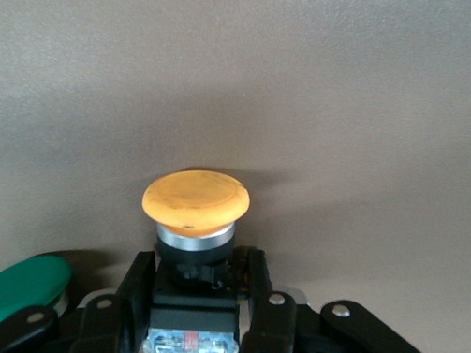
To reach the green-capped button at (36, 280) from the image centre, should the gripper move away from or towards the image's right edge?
away from

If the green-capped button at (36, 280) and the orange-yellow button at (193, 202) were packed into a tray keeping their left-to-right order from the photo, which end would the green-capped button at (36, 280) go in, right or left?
left

